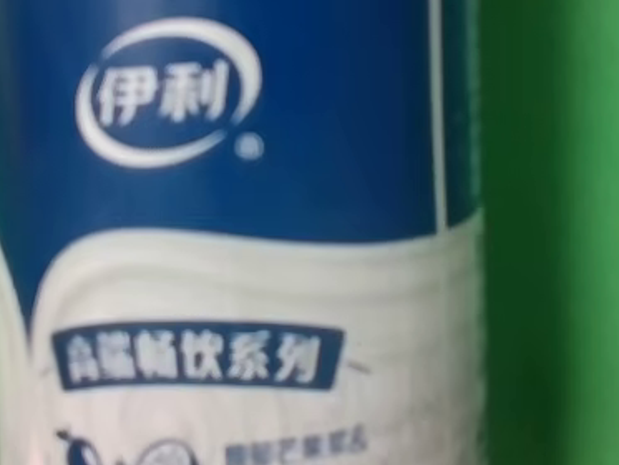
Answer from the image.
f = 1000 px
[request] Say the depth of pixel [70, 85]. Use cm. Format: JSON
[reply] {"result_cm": 7.4}
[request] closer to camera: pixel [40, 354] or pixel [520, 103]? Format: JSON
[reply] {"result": "pixel [40, 354]"}
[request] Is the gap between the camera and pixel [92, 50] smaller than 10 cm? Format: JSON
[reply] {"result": true}
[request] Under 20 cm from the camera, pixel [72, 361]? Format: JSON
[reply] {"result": true}
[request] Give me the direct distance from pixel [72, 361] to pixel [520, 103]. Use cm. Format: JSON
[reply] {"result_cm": 6.3}
